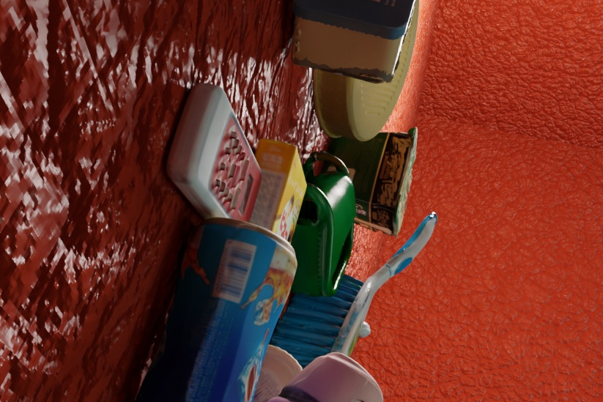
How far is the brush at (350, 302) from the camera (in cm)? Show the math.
Edges: (271, 343), (434, 213)
Real size parallel to the image plane: about 22.6 cm
Size in the image = sqrt((434 - 271)^2 + (343 - 213)^2) = 208 px
Focal length: about 670 px
Depth = focal length * real size / size in the image = 670 * 22.6 / 208 = 72.8 cm
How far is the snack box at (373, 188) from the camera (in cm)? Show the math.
Edges: (384, 132), (385, 233)
Real size parallel to the image plane: about 12.7 cm
Size in the image = sqrt((385 - 384)^2 + (233 - 132)^2) = 101 px
Depth = focal length * real size / size in the image = 670 * 12.7 / 101 = 84.2 cm
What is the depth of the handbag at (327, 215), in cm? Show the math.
Edges: (336, 156), (313, 296)
Real size parallel to the image plane: about 13.7 cm
Size in the image = sqrt((336 - 313)^2 + (296 - 156)^2) = 142 px
Depth = focal length * real size / size in the image = 670 * 13.7 / 142 = 64.6 cm
